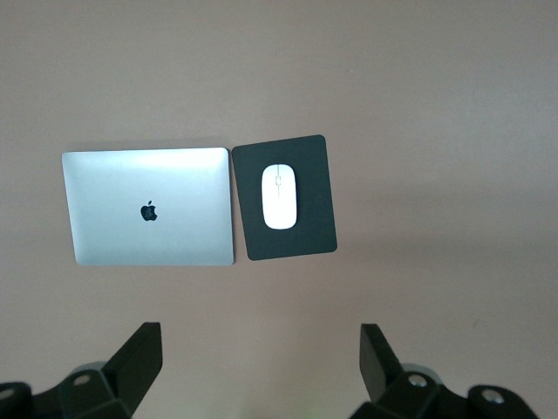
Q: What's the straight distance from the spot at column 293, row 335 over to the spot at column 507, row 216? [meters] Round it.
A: 0.44
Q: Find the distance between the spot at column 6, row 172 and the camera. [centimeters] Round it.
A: 62
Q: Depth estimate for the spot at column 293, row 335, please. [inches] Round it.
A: 25
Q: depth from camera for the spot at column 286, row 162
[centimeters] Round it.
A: 59
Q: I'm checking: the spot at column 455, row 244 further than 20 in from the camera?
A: Yes
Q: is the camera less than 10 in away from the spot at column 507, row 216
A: No
